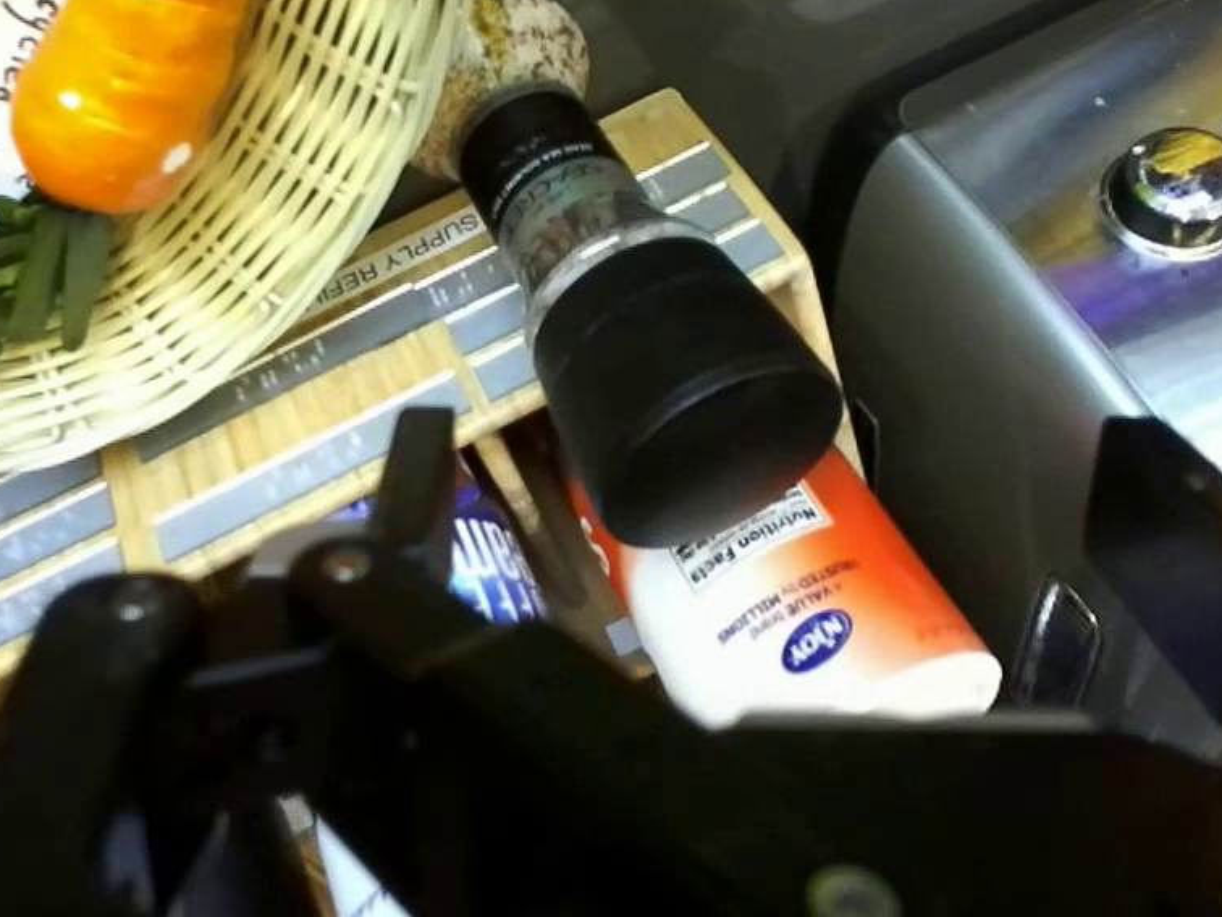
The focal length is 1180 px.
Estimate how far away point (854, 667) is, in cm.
27.4
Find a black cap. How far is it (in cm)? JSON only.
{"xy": [681, 384], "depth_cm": 23.7}
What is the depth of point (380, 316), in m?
0.344
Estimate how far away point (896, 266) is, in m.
0.381
